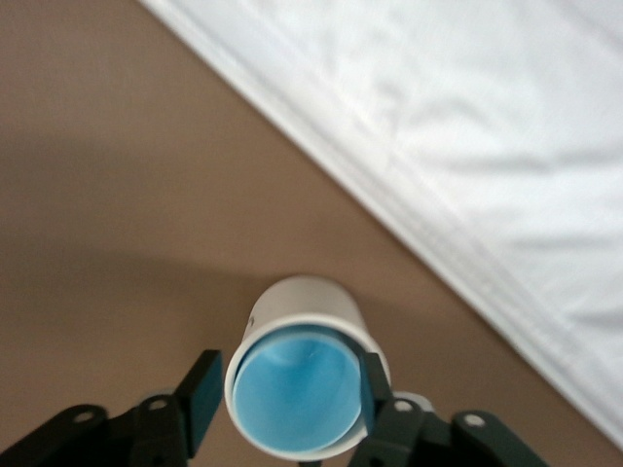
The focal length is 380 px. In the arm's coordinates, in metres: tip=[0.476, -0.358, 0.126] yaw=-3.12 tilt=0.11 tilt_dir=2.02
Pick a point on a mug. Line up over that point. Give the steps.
Mug: at (303, 299)
Spot straight below the gripper: (292, 330)
Offset right in the picture ≈ 0.007 m
Offset up in the picture ≈ 0.009 m
Picture right, in the arm's axes = (cos(yaw), sin(yaw)) = (cos(-3.12), sin(-3.12)) = (-1.000, -0.022)
Picture up, in the arm's axes = (-sin(yaw), cos(yaw)) = (0.022, -1.000)
Move = offset right · picture right + offset up · picture up = 0.007 · (-1.000, -0.022) + 0.009 · (0.022, -1.000) = (-0.007, -0.009) m
Target = tip + move = (0.476, -0.358) + (-0.007, -0.009) = (0.469, -0.367) m
Distance to move = √((-0.007)² + (-0.009)²) = 0.011 m
Already lined up (within 0.02 m)? 0.011 < 0.02, so yes
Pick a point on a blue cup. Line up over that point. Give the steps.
Blue cup: at (292, 395)
Spot straight below the gripper: (292, 330)
Offset right in the picture ≈ -0.001 m
Offset up in the picture ≈ -0.063 m
Picture right, in the arm's axes = (cos(yaw), sin(yaw)) = (cos(-3.12), sin(-3.12)) = (-1.000, -0.022)
Picture up, in the arm's axes = (-sin(yaw), cos(yaw)) = (0.022, -1.000)
Move = offset right · picture right + offset up · picture up = -0.001 · (-1.000, -0.022) + (-0.063) · (0.022, -1.000) = (0.000, 0.063) m
Target = tip + move = (0.476, -0.358) + (0.000, 0.063) = (0.476, -0.295) m
Distance to move = √(0.000² + 0.063²) = 0.063 m
Already lined up (within 0.02 m)? 0.063 ≥ 0.02, so no
